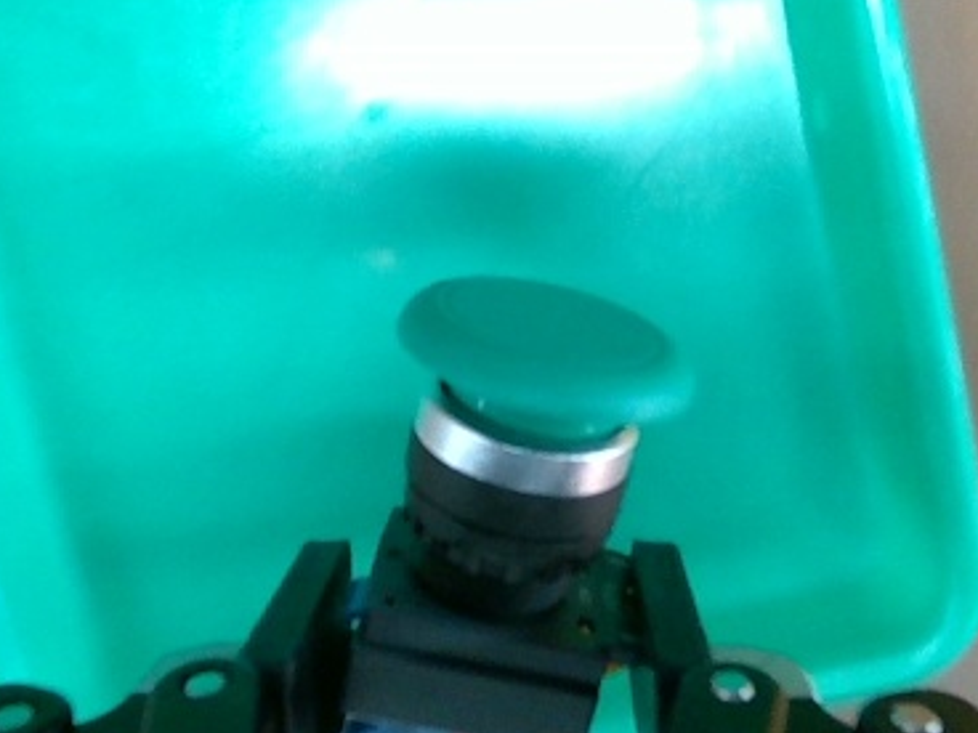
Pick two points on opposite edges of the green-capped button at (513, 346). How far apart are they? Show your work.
Physical span ≈ 4.2 cm
Endpoints: (416, 297), (659, 419)
Span in the image = √((659 - 416)² + (419 - 297)²) = 272 px
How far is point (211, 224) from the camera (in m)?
0.259
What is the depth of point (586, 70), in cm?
25.8
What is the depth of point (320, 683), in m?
0.138
